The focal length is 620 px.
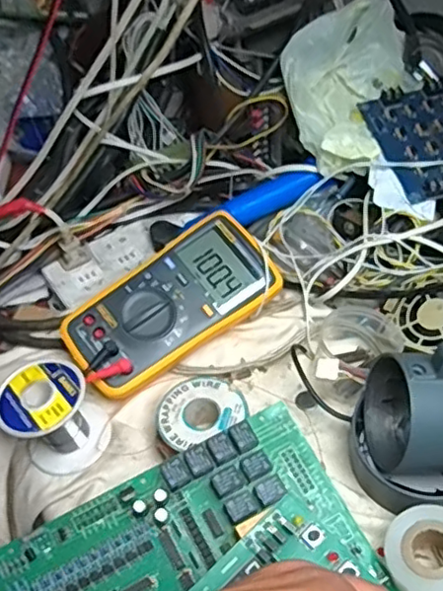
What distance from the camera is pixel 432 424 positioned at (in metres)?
0.379

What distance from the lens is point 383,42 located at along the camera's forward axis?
623mm

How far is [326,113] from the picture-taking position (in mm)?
617

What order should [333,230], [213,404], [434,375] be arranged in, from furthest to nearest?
[333,230] → [213,404] → [434,375]

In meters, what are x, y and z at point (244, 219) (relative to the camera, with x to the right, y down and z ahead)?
(0.022, -0.070, 0.600)

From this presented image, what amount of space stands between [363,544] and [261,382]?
16.0cm

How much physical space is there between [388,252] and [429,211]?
0.183ft

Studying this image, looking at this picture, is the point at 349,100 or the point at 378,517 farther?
the point at 349,100

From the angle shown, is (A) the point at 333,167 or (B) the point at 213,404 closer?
(B) the point at 213,404

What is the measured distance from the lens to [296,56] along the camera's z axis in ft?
2.060

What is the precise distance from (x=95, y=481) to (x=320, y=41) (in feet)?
1.542

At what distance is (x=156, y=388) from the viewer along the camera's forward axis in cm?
51.4

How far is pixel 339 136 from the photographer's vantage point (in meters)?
0.579

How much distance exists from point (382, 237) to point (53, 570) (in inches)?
14.22

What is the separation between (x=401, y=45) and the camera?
0.648 meters

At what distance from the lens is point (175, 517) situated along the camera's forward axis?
406 millimetres

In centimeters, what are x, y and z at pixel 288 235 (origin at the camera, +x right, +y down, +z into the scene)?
(6.5, -5.6, 60.7)

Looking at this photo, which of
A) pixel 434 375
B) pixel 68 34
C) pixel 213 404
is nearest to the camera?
pixel 434 375

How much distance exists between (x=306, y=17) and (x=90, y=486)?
495 millimetres

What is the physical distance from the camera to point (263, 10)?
65.7 centimetres

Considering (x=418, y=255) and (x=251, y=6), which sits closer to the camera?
(x=418, y=255)

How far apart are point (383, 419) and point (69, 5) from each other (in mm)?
579

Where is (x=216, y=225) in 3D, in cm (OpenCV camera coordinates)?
(-0.4, -5.8, 54.4)
